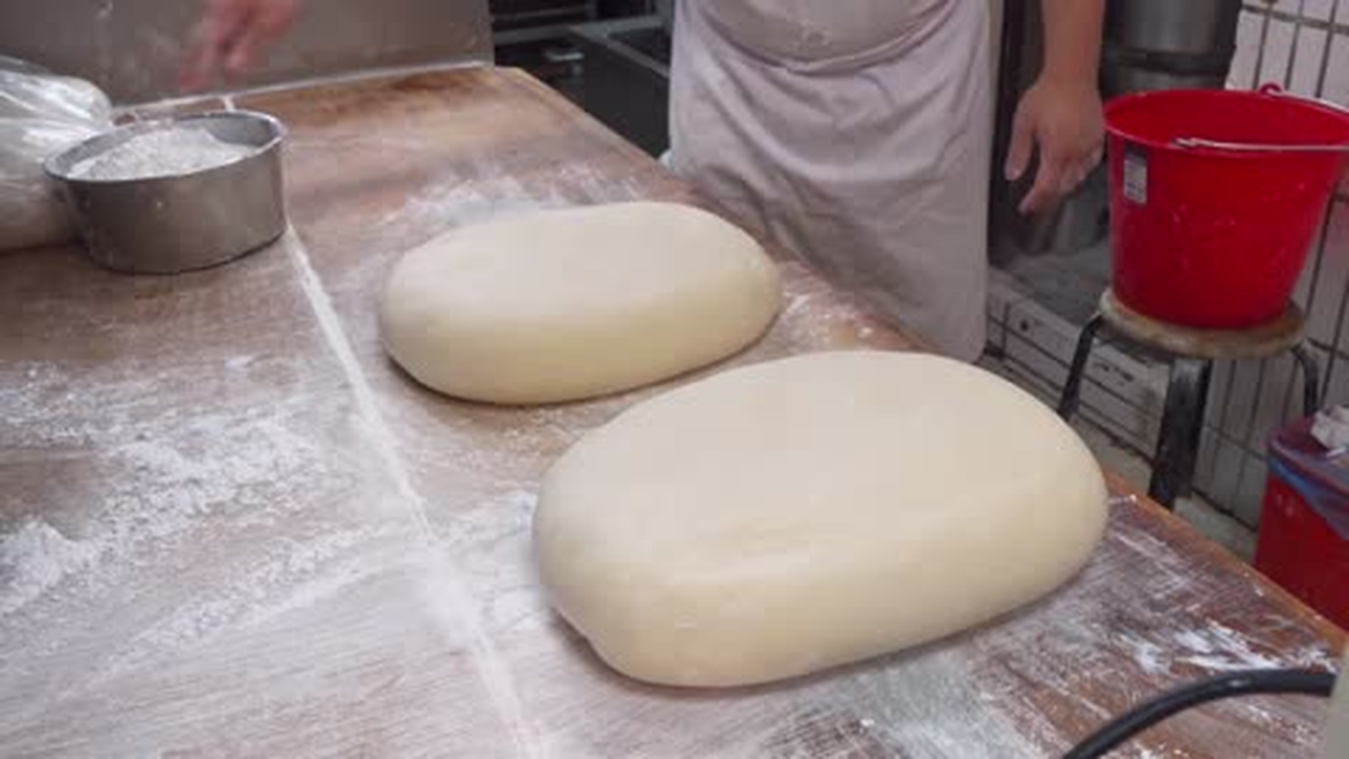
hey which is further back, the stainless steel bowl at [181, 198] or the kneaded dough at [810, 515] Answer: The stainless steel bowl
From this vantage point, how far off is the surface at [878, 470]? Answer: 1.42 m
Tell me if the bowl rim at [158, 125] is beyond 3 m from the camera. Yes or no? Answer: No
Depth to the surface at [276, 479], please. Answer: 1.58 m
What depth would a depth sensor at the camera report for the surface at [847, 434]? Answer: 1.46 m
Need depth of the surface at [4, 248] from the camera. Answer: 1.98 m
